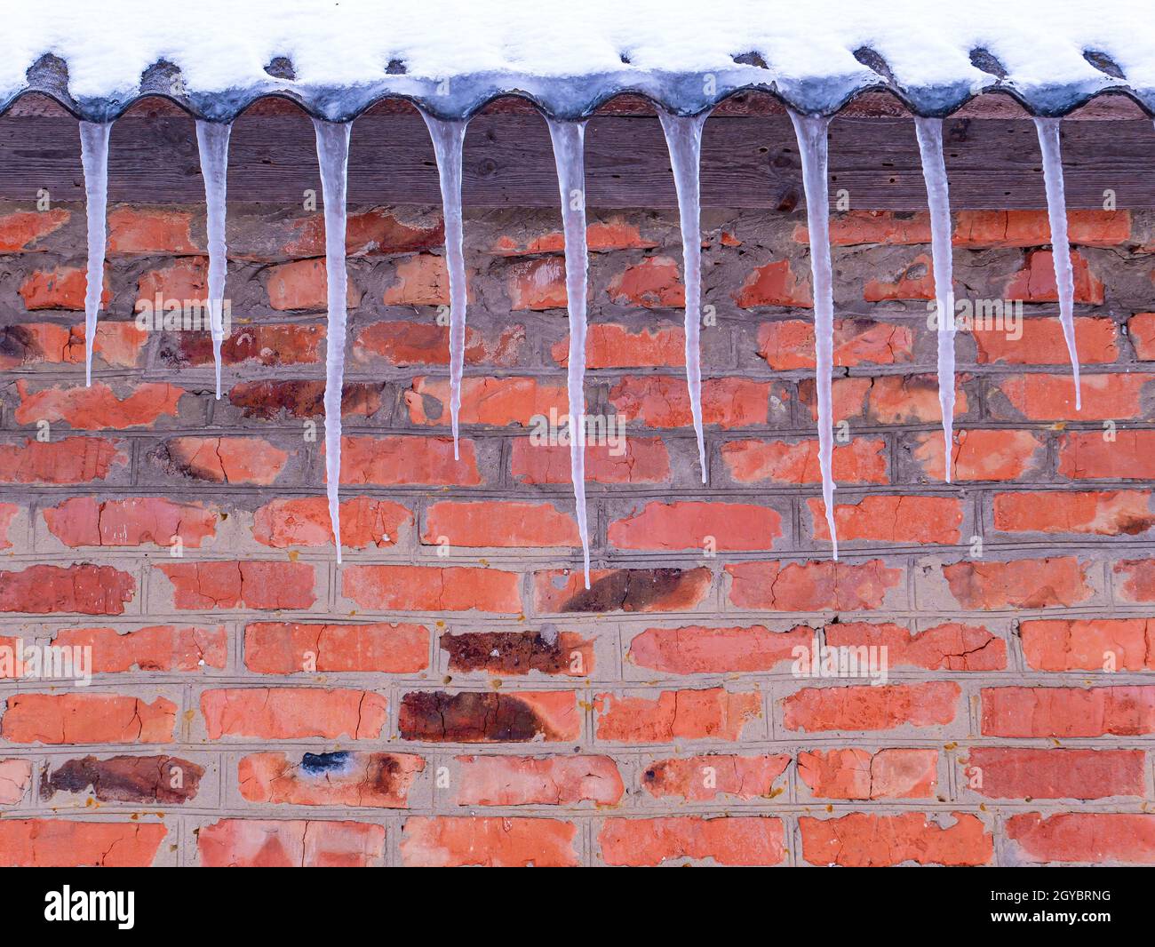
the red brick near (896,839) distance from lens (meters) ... 1.71
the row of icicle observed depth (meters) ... 1.50
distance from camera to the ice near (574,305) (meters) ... 1.51
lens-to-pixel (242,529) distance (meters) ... 1.73
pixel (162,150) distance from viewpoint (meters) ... 1.55
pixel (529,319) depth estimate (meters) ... 1.76
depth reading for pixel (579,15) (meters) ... 1.45
